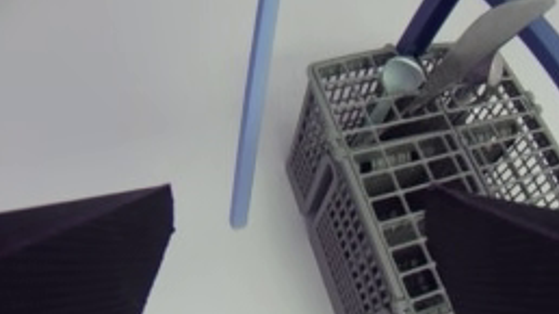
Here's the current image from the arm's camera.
[request] dist pixel 302,189 to pixel 503,102 in cm? Format: JSON
[reply] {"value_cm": 15.4}
[request] dist pixel 449,131 to pixel 464,159 in cm? Format: JSON
[reply] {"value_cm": 2.0}
[request] dist pixel 406,5 to pixel 434,174 in cm? Format: JSON
[reply] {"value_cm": 31.3}
[request] Hey, which is nearer the camera, pixel 302,189 or pixel 449,131? Format: JSON
[reply] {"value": "pixel 449,131"}
[request] Under 70cm from the camera, pixel 406,5? Format: JSON
[reply] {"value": true}
[request] What distance separates pixel 42,113 from the camera in cm? Format: JSON
[reply] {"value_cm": 38.4}
[request] Is pixel 503,102 at less than 50cm from the camera? Format: JSON
[reply] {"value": true}
